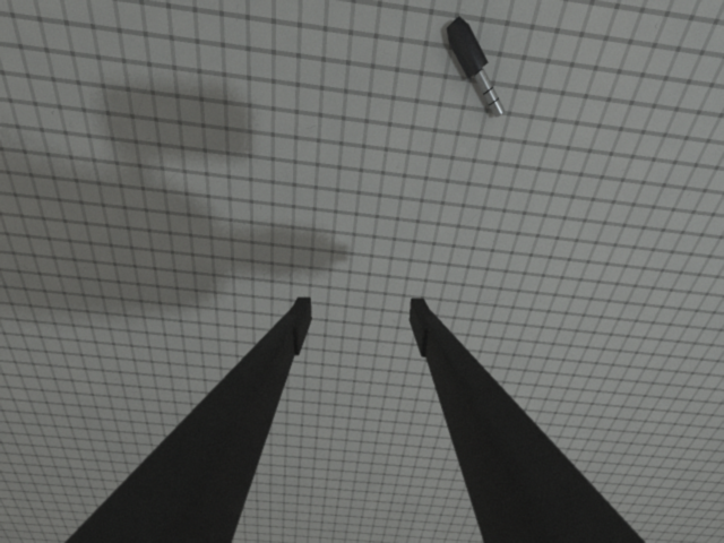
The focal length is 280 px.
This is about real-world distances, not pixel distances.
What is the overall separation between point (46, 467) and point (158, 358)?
0.216 meters

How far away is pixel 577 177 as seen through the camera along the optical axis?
0.203 meters

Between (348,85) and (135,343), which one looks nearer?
(348,85)

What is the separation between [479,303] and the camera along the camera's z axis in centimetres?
23.9

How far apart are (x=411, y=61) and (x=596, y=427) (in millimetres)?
374

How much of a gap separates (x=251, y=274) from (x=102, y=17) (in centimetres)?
17.9

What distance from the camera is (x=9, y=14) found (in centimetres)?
17.1

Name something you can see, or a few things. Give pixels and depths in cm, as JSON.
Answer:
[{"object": "plug", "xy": [473, 60], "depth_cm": 16.8}]

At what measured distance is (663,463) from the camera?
307mm

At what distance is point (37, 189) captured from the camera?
207 millimetres

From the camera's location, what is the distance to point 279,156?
19.9 cm

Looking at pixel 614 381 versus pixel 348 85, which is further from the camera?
pixel 614 381

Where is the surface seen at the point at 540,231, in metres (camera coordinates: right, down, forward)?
(0.136, -0.031, 0.217)

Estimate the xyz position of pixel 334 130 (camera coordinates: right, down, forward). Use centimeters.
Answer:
(-1.9, -9.6, 19.3)

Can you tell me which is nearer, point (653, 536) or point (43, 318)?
point (43, 318)

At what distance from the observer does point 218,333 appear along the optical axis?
250 mm

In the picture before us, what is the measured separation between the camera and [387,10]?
170 mm

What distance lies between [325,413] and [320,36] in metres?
0.306
